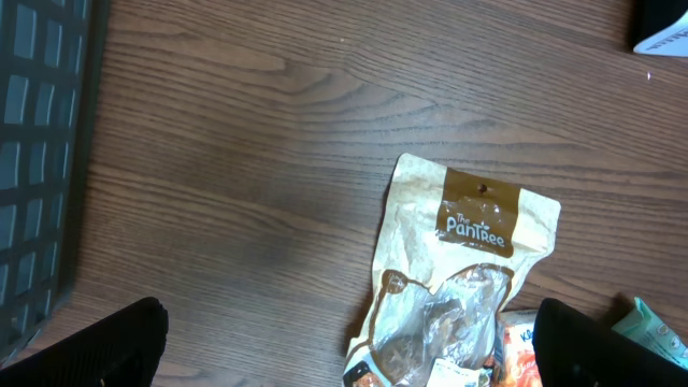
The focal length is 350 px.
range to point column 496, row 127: 30.3 cm
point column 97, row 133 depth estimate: 28.5 cm
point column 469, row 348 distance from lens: 30.3 cm
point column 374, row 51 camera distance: 29.0 cm
